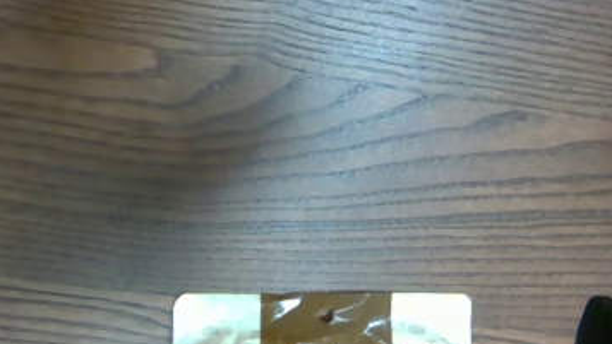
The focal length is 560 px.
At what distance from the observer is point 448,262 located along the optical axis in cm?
30.2

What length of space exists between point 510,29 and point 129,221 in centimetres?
21.0

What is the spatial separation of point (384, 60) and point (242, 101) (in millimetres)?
72

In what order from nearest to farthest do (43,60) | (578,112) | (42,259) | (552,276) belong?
(43,60)
(42,259)
(578,112)
(552,276)

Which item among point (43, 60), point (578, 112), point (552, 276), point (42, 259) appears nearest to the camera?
point (43, 60)

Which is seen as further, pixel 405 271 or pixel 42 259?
pixel 405 271

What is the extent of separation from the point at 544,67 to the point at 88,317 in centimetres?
26.2

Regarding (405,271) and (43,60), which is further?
(405,271)

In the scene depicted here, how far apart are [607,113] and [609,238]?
0.225ft

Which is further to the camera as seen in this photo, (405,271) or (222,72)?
(405,271)

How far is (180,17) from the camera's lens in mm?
252

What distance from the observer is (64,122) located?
257mm

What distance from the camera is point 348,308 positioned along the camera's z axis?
29.9cm

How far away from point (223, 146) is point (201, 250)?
0.055m

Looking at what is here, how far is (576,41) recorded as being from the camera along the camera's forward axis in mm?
282

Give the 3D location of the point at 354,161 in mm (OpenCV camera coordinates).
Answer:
(23, -6, 281)

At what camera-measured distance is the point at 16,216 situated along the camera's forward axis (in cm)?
26.4

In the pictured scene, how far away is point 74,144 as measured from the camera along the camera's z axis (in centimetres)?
26.0

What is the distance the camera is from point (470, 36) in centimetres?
27.4

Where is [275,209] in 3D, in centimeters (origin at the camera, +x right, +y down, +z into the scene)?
(-1.6, 1.9, 28.2)

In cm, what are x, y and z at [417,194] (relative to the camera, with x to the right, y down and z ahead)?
(5.6, 1.1, 29.0)

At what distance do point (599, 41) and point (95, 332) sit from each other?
0.967ft

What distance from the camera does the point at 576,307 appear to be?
31.9cm
